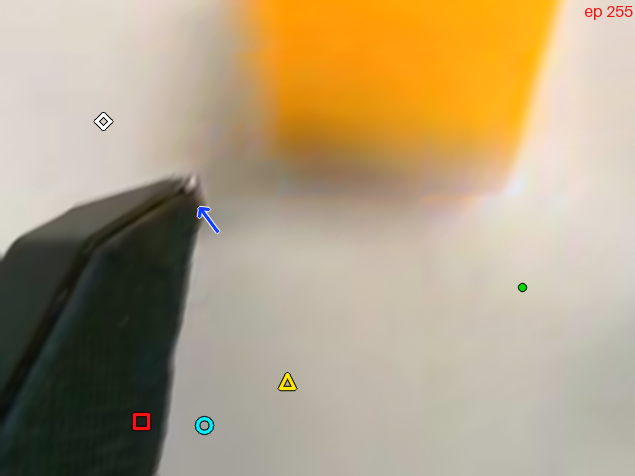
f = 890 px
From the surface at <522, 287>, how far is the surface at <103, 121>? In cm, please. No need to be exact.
5 cm
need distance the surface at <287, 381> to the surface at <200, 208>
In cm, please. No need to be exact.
2 cm
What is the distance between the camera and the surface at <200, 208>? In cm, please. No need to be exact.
10 cm
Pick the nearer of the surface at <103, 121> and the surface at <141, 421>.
the surface at <141, 421>
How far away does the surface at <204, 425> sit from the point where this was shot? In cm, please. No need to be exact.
9 cm
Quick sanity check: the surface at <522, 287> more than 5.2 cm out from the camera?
yes
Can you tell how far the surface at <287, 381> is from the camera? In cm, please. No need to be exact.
9 cm
